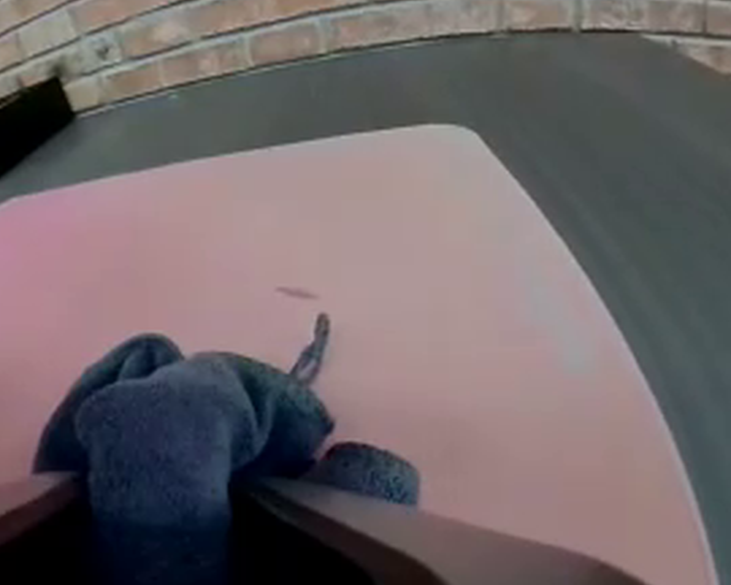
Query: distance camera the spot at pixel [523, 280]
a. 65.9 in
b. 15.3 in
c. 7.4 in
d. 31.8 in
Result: c
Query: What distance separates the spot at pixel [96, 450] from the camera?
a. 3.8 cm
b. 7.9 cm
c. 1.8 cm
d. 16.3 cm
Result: b
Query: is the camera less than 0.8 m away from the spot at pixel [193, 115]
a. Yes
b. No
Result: a
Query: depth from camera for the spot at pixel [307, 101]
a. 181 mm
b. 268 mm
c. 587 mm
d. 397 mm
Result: d
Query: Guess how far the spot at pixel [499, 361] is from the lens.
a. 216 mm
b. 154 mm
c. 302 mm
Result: b
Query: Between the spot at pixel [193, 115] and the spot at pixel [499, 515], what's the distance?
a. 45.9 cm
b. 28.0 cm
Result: a
